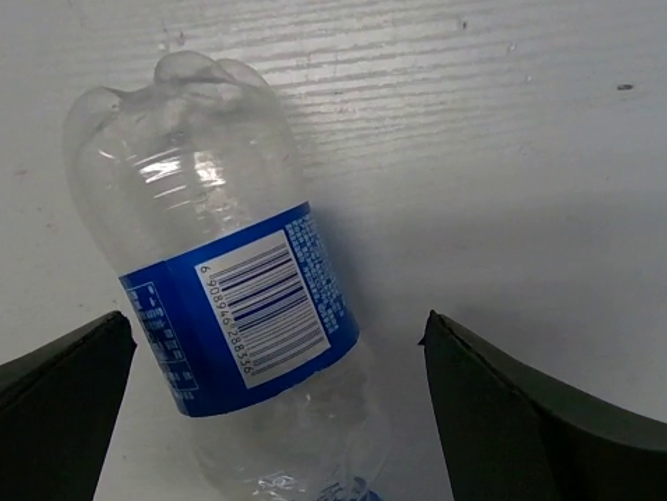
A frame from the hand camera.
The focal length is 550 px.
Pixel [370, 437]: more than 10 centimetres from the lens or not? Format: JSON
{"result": true}
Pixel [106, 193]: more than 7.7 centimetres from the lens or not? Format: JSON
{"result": true}
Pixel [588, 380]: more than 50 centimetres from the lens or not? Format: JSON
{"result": false}
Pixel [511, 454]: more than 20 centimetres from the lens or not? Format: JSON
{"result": false}
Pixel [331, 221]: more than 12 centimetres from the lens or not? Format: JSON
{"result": true}
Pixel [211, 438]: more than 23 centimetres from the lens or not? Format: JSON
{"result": false}
